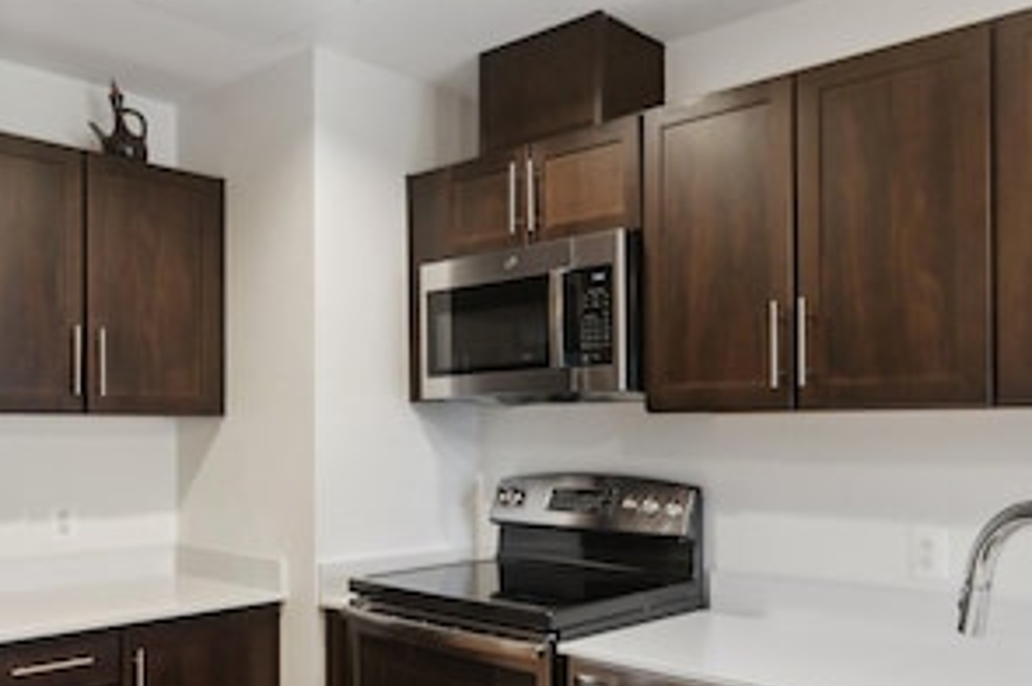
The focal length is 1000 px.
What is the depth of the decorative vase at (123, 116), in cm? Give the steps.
Opposite edges: (115, 81), (115, 156)
Actual span ~ 23.1 cm
Apparent span = 156 - 81 = 75 px
Depth = focal length * actual span / apparent span = 1000 * 23.1 / 75 = 308.0 cm
